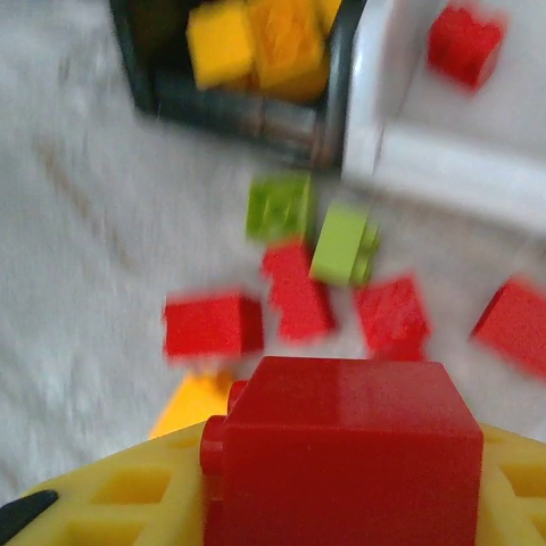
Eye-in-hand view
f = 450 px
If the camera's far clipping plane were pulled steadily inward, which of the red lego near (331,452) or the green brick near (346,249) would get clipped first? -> The green brick.
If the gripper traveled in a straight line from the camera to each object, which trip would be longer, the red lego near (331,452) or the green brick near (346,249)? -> The green brick.
